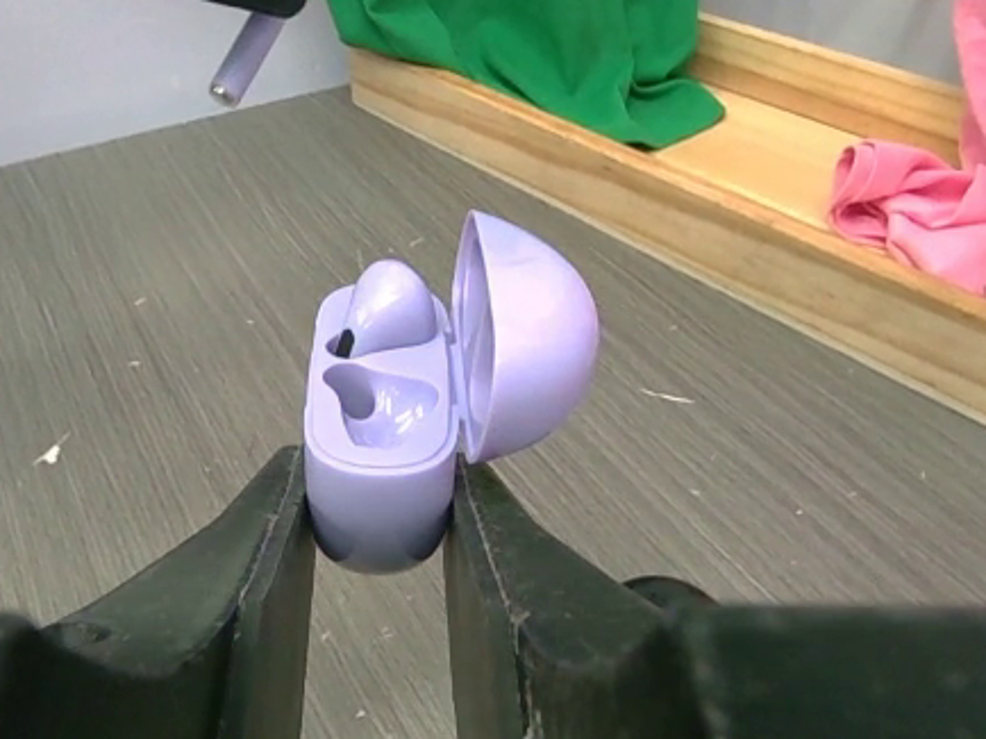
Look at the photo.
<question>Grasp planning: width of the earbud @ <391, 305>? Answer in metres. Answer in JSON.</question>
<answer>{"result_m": 0.013}</answer>
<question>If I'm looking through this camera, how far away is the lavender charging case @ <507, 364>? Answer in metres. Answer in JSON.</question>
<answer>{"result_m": 0.107}</answer>
